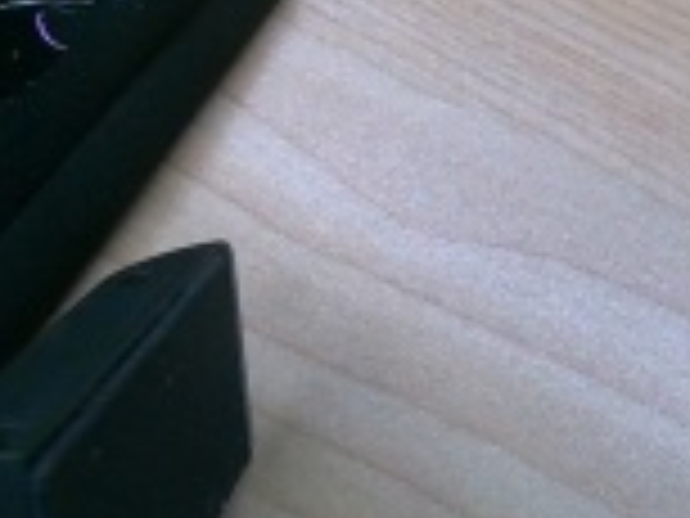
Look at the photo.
Which is nearer in depth, the point at (83, 407) or the point at (105, 231)?
=> The point at (83, 407).
What's the camera's distance to the point at (593, 56)?
=> 12.3 cm.
What distance is the point at (385, 2) from the camera at?
=> 13.3 cm.
how far is the point at (385, 2) from the point at (83, 407) in real life
=> 8.2 cm.
Report the point-to-point distance between the point at (593, 56) and the point at (299, 150).
=> 3.9 cm.
How far is the point at (29, 281) from where the picture was taken?
=> 11.7 cm.
Please report the distance between the lens and the point at (92, 484).
=> 6.6 cm.
Give me the depth of the point at (299, 150).
=> 12.4 cm.
